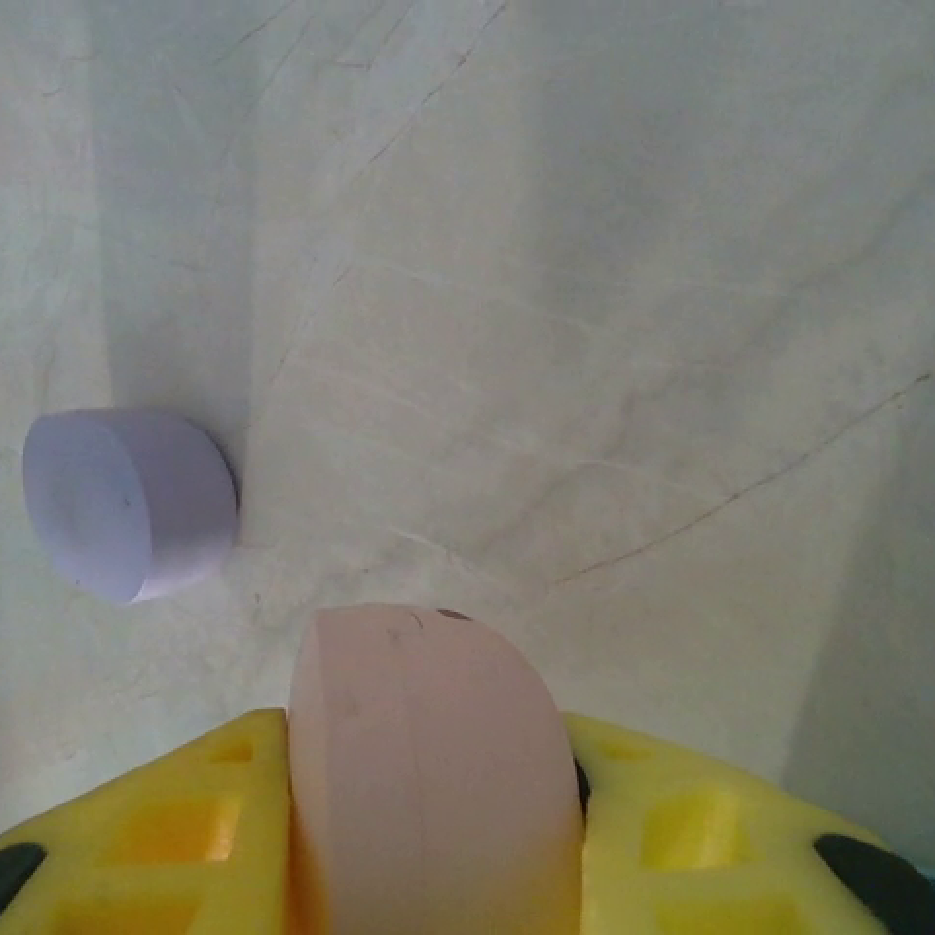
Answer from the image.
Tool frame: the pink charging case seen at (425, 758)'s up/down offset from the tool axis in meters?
0.021 up

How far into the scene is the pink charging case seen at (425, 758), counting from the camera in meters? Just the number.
0.066

